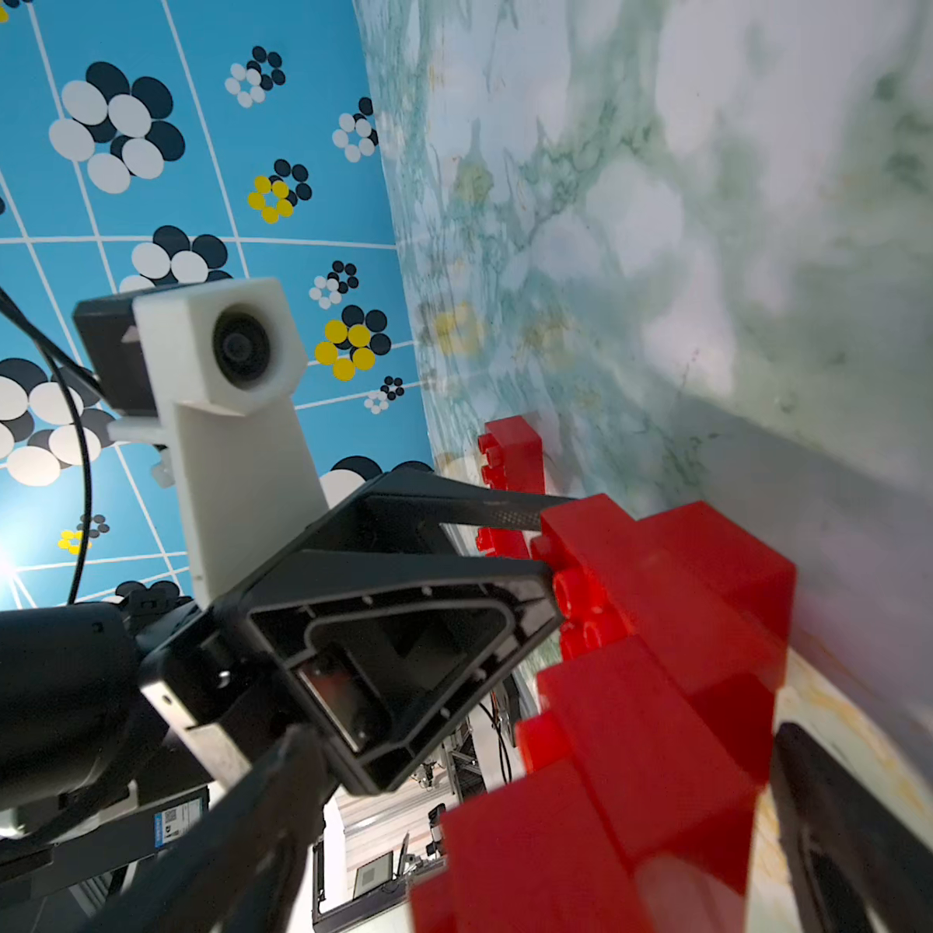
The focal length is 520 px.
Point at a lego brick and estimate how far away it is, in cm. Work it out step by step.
Pixel: (670, 791)
Endpoints: (600, 815), (708, 728)
Size in the image = √((708 - 600)² + (815 - 728)²) = 139 px
Physical size ≈ 2.0 cm
Depth = focal length × physical size / size in the image = 520 × 2.0 / 139 = 7.5 cm
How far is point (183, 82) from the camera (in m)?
0.507
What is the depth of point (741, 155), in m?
0.096
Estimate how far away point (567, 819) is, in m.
0.073
